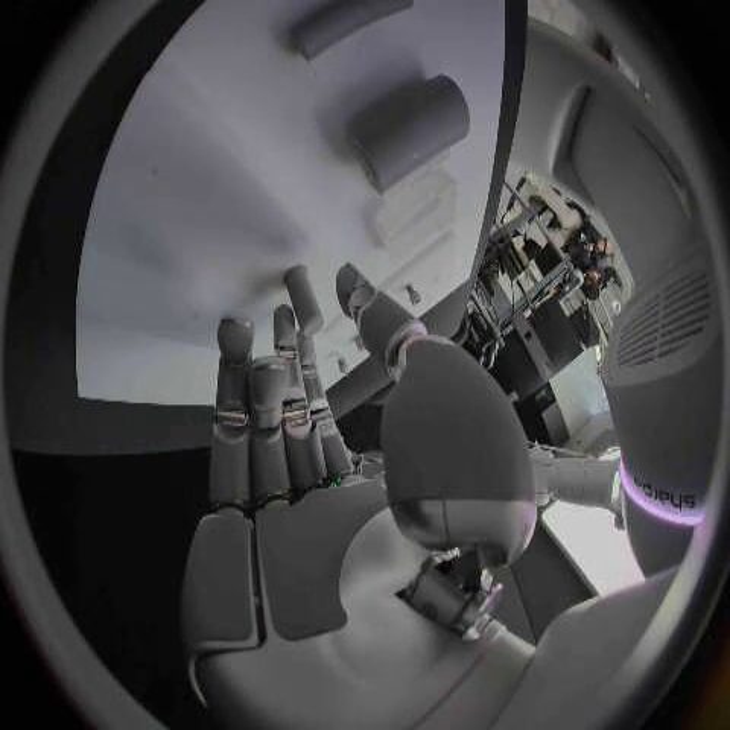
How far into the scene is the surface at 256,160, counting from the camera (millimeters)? about 73 mm
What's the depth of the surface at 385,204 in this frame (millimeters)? about 133 mm
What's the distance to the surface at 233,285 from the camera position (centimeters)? about 11 cm
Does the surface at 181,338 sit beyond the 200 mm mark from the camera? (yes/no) no
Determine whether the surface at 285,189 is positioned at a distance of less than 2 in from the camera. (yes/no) no
